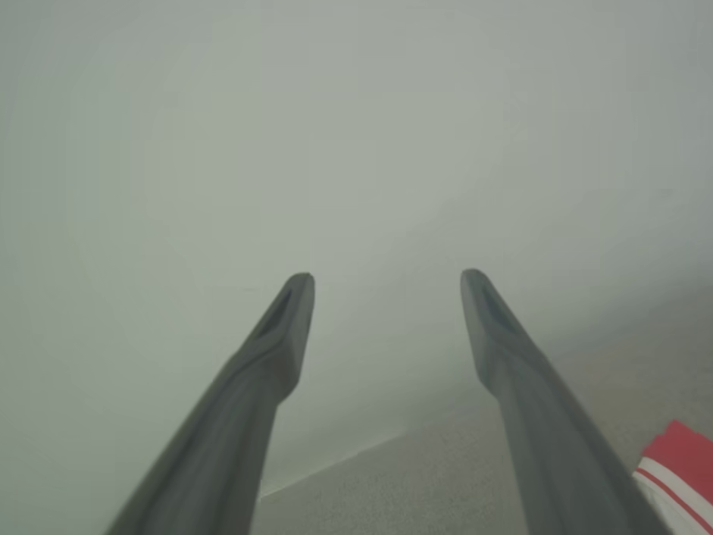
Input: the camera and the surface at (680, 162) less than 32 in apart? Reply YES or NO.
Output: YES
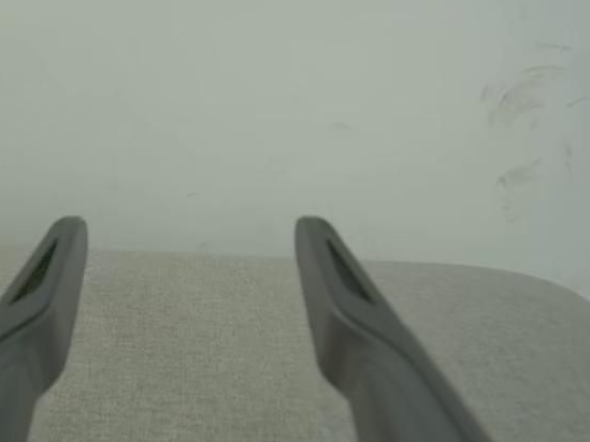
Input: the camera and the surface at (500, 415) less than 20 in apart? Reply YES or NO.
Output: YES
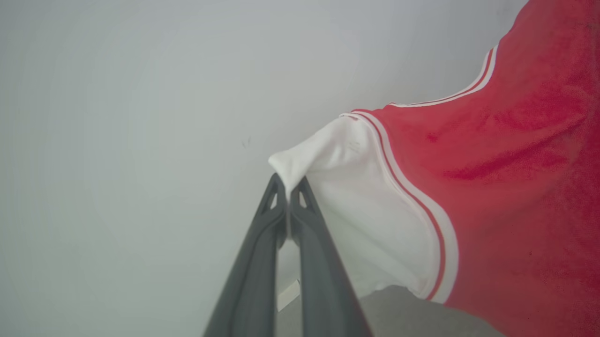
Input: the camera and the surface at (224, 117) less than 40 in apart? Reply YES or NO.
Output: YES
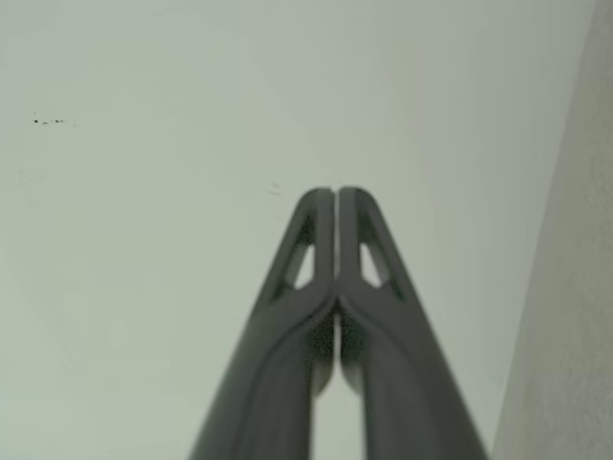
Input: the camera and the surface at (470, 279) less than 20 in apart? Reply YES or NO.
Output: NO
